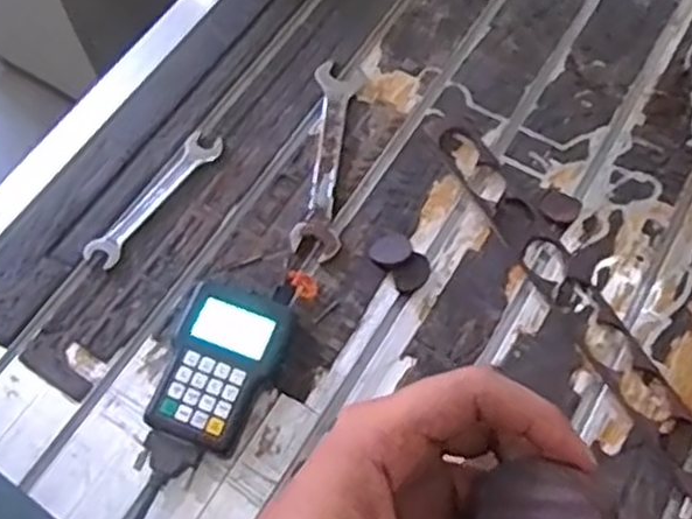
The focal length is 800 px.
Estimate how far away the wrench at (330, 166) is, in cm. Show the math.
Edge pixels: (335, 63), (302, 269)
Actual size across the line of sight ≈ 23.3 cm
Size in the image = √((335 − 302)² + (269 − 63)²) = 209 px
Depth = focal length × actual size ÷ size in the image = 800 × 23.3 ÷ 209 = 89.2 cm
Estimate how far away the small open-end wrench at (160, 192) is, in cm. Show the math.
Edge pixels: (213, 136), (90, 261)
Actual size across the line of sight ≈ 19.1 cm
Size in the image = √((213 − 90)² + (261 − 136)²) = 175 px
Depth = focal length × actual size ÷ size in the image = 800 × 19.1 ÷ 175 = 87.3 cm
